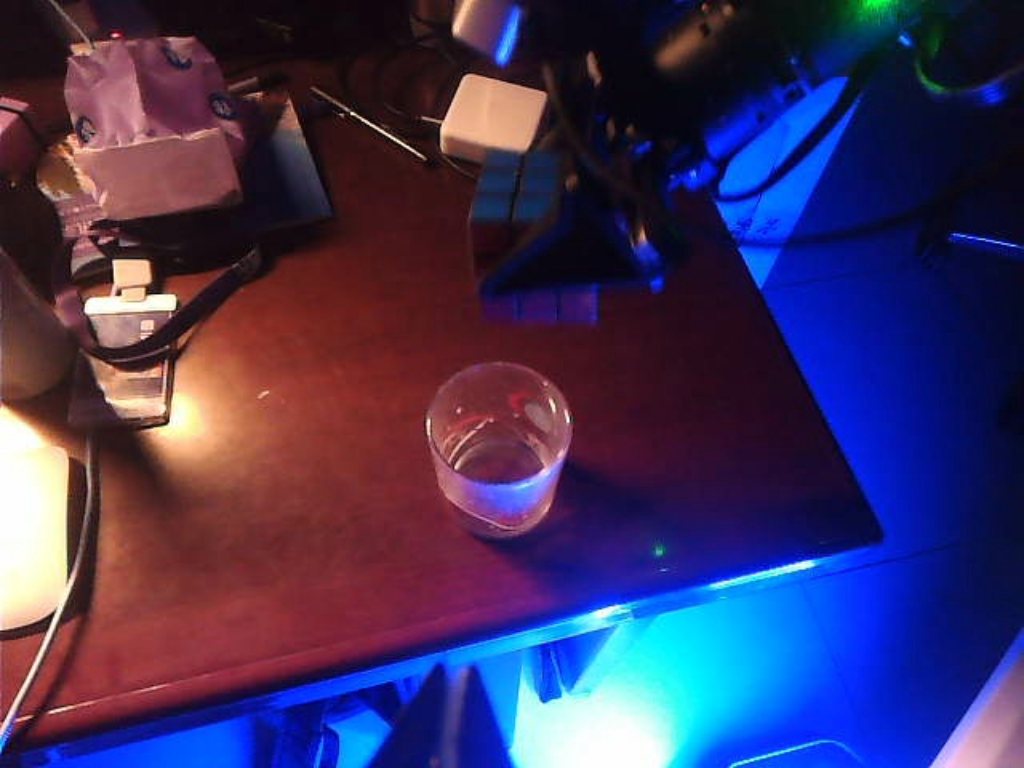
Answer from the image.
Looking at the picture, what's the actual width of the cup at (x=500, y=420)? About 3.0 inches.
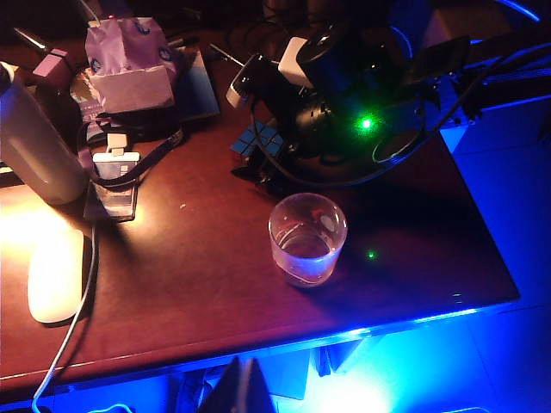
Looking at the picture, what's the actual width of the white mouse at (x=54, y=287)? About 2.3 inches.
